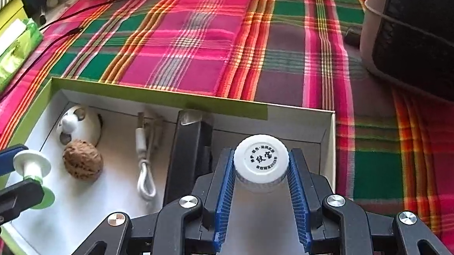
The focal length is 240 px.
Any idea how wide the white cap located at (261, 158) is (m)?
Close to 0.026m.

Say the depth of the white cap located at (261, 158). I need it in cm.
Approximately 11.1cm.

